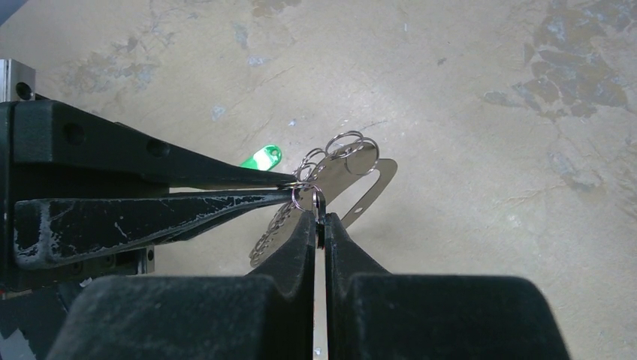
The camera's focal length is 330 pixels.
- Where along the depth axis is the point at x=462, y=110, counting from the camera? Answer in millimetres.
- Approximately 300 mm.
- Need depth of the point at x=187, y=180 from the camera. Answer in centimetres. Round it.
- 15 cm, roughly.
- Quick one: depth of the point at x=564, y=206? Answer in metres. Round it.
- 0.27 m, roughly.
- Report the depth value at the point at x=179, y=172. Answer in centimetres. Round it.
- The point at x=179, y=172 sits about 14 cm away.
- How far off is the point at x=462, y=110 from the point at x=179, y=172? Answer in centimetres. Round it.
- Around 25 cm, point to point.
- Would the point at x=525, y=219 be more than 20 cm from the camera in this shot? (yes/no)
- Yes.
